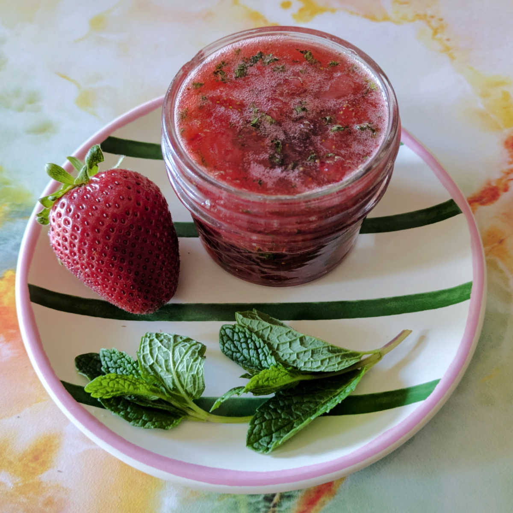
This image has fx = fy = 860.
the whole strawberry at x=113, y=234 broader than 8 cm no
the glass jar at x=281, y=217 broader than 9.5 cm no
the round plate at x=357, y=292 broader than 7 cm yes
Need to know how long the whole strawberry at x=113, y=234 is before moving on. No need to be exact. 6 cm
